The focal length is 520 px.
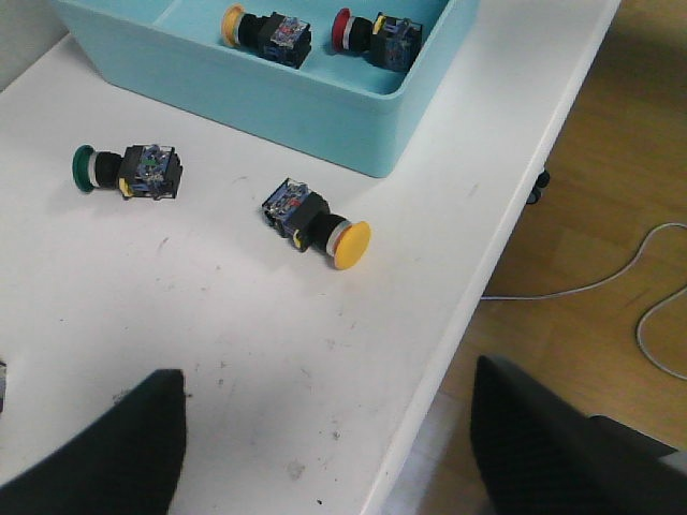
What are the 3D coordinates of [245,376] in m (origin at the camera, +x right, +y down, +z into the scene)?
(-0.065, 0.094, 0.350)

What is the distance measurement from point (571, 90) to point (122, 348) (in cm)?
41.4

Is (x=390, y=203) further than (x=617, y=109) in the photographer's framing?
No

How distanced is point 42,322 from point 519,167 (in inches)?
14.77

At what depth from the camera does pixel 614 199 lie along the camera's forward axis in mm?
1319

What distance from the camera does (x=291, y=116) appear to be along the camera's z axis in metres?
0.398

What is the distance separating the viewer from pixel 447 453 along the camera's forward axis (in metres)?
1.034

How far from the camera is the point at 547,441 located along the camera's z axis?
0.259 ft

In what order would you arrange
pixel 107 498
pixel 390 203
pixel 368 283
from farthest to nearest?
pixel 390 203
pixel 368 283
pixel 107 498

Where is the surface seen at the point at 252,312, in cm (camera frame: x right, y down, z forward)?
(-6.4, 5.5, 37.2)

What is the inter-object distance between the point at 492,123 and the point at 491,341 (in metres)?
0.802

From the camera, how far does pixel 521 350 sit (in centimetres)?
113.7

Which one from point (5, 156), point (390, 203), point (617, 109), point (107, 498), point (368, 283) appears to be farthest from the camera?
point (617, 109)

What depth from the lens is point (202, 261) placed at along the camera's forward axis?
0.396 meters

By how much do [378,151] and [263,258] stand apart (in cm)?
11.7

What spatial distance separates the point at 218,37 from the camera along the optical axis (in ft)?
1.702

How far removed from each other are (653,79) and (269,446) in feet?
5.214

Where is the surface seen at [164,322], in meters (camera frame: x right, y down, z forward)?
(-0.127, 0.062, 0.373)

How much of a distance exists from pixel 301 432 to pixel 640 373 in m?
1.014

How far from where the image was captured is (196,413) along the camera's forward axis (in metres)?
0.340

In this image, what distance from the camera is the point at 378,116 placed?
13.76 inches

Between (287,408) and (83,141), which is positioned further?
(83,141)

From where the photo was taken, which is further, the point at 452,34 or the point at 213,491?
the point at 452,34
